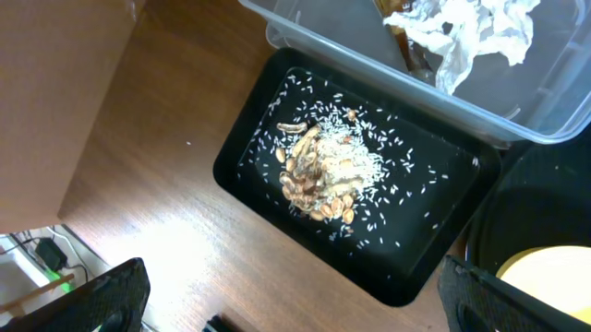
Along its longest axis, how long is the shallow black tray seen at (434, 241)? Roughly is fine. Write numbers in words.
Answer:
Twenty-eight centimetres.
need width of the shallow black tray seen at (434, 241)
Roughly is fine. Write numbers in words.
Answer:
Twenty centimetres.
The food scraps seen at (322, 175) from the shallow black tray seen at (434, 241), distance? Roughly is fine. Write numbers in words.
Answer:
Fourteen centimetres.
What distance is the food scraps seen at (322, 175) from the camera at? Roughly is fine. Write numbers in words.
Answer:
Thirty-six centimetres.
